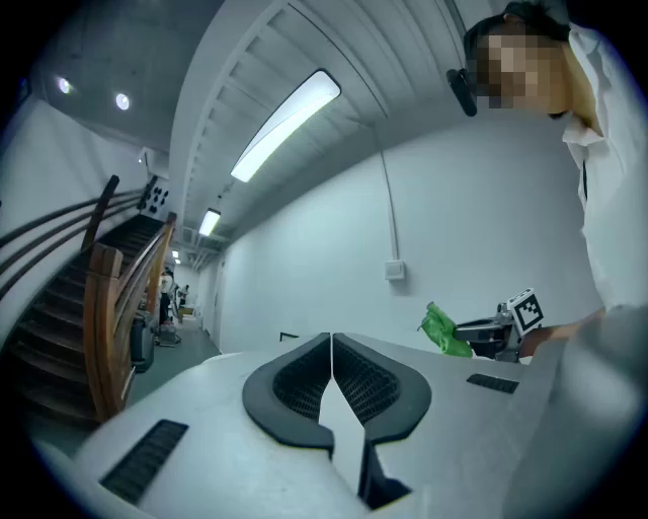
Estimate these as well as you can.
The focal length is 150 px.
| nearer item, pixel <337, 290> vs the cloth @ <441, 331> | cloth @ <441, 331> |
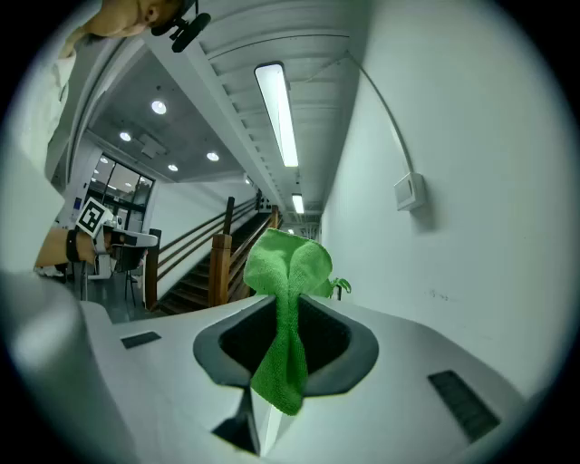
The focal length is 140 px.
| nearer item, pixel <229, 254> vs the cloth @ <286, 298> | cloth @ <286, 298> |
